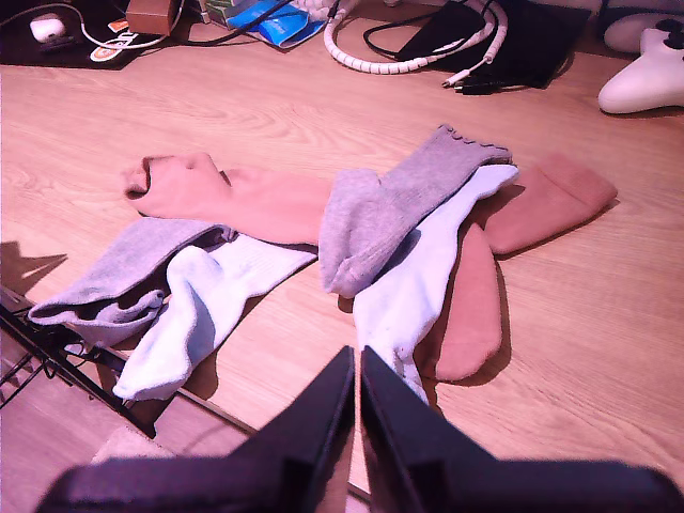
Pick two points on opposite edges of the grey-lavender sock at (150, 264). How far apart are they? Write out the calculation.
Real span: about 13.1 cm
Endpoints: (74, 330), (202, 221)
Span in the image = sqrt((202 - 74)^2 + (330 - 221)^2) = 168 px
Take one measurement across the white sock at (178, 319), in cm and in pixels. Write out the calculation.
Real span: about 15.0 cm
Endpoints: (121, 375), (261, 242)
Span in the image = sqrt((261 - 121)^2 + (375 - 242)^2) = 193 px
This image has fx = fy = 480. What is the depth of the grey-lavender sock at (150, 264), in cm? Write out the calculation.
Depth = focal length * real span / span in the image = 480 * 13.1 / 168 = 37.4 cm
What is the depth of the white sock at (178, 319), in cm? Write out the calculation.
Depth = focal length * real span / span in the image = 480 * 15.0 / 193 = 37.3 cm
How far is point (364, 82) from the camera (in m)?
0.566
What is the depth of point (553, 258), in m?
0.367
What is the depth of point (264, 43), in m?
0.667
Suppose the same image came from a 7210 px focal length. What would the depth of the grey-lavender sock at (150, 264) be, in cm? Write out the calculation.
Depth = focal length * real span / span in the image = 7210 * 13.1 / 168 = 562.2 cm
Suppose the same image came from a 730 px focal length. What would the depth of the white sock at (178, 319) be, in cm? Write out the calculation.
Depth = focal length * real span / span in the image = 730 * 15.0 / 193 = 56.7 cm
